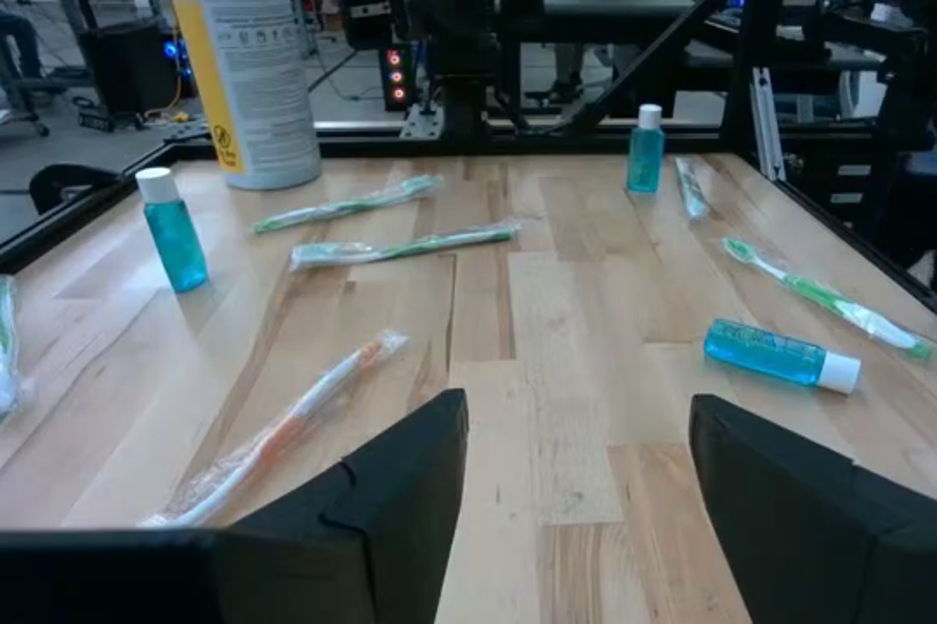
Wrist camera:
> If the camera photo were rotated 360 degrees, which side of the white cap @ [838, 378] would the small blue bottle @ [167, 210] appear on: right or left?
Left.
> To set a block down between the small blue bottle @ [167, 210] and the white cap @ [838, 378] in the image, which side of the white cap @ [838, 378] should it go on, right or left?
Left.
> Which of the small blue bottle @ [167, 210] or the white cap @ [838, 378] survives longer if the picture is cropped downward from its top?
The white cap.
